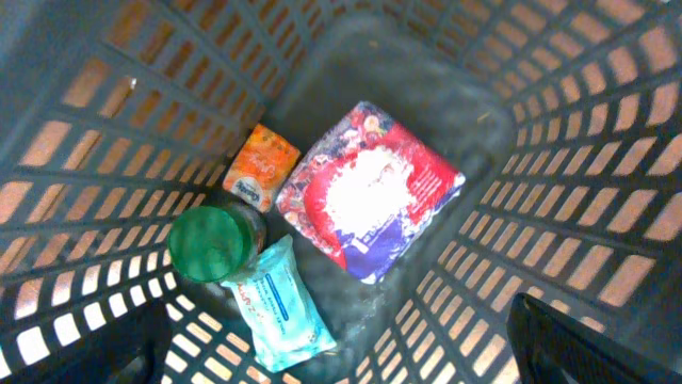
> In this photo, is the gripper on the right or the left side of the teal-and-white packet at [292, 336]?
Right
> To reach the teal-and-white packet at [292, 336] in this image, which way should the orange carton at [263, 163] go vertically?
Down
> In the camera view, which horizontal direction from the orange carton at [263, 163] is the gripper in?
Right
